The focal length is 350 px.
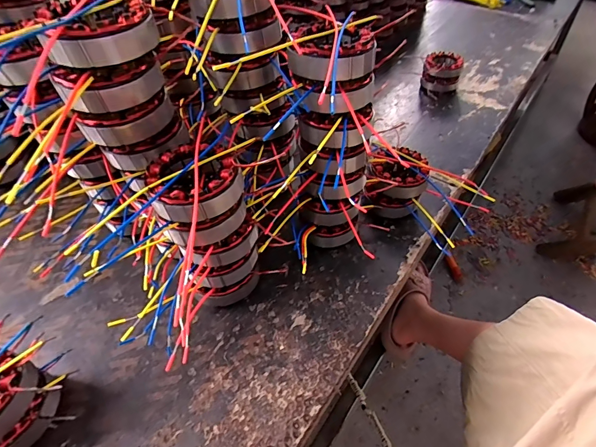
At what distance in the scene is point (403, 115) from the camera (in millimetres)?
731

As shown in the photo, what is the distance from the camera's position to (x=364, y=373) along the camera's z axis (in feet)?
2.479

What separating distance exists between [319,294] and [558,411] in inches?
12.59

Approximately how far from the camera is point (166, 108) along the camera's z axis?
1.248 feet

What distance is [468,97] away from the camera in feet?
2.474

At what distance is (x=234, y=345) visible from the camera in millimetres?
417

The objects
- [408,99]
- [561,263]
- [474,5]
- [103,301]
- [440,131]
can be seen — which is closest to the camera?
[103,301]

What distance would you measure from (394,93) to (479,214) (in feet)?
2.049

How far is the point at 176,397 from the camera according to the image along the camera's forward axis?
383mm

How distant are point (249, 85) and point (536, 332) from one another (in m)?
0.534

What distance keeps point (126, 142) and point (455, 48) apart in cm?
98.8

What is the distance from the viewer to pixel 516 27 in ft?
3.329

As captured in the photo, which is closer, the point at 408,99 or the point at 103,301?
the point at 103,301

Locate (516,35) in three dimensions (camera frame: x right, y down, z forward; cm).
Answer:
(64.7, -55.4, 97.2)

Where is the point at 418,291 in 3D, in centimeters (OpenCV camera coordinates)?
(27.9, 15.7, 78.0)

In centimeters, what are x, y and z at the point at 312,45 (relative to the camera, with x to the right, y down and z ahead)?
(1.5, -16.5, 32.6)

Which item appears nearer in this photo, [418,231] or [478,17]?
[418,231]

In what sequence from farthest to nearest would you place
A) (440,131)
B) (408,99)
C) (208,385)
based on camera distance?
(408,99) → (440,131) → (208,385)

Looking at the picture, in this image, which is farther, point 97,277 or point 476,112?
point 476,112

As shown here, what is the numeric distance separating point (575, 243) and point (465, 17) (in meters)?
0.805

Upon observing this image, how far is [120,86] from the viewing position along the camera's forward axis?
327mm

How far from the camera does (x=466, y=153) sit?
0.619 m

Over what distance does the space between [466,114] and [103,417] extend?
2.517 feet
